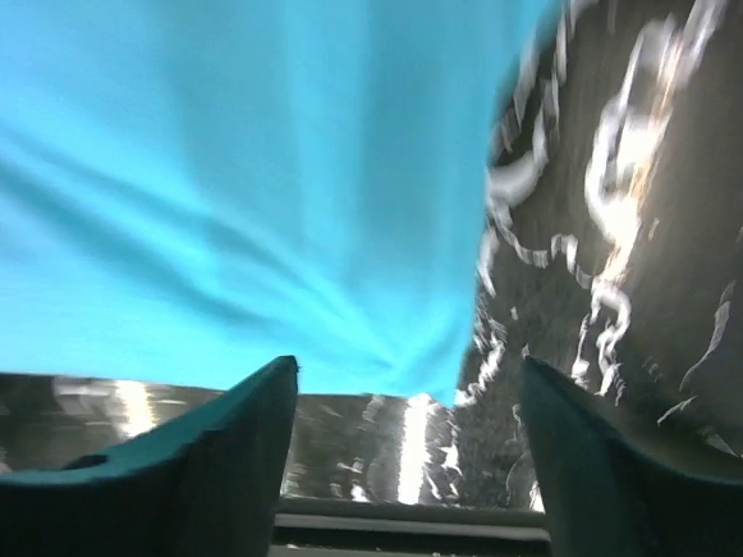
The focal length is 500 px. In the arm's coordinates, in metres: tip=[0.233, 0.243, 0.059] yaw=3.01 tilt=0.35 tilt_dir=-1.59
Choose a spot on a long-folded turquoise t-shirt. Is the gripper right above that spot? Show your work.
Long-folded turquoise t-shirt: at (242, 174)
Spot straight below the gripper: (412, 299)
Gap right in the image ≈ -0.052 m
Gap up in the image ≈ 0.050 m
Image right, in the arm's axes = (cos(yaw), sin(yaw)) = (cos(3.01), sin(3.01)) = (-0.991, 0.131)
Image up, in the arm's axes = (-sin(yaw), cos(yaw)) = (-0.131, -0.991)
Move = gap right * image right + gap up * image up = -0.052 * (-0.991, 0.131) + 0.050 * (-0.131, -0.991) = (0.045, -0.056) m
New position = tip + move = (0.233, 0.243) + (0.045, -0.056) = (0.278, 0.187) m
Distance to move = sqrt(0.045^2 + (-0.056)^2) = 0.072 m
Lined up (within 0.02 m)? 0.072 >= 0.02, so no
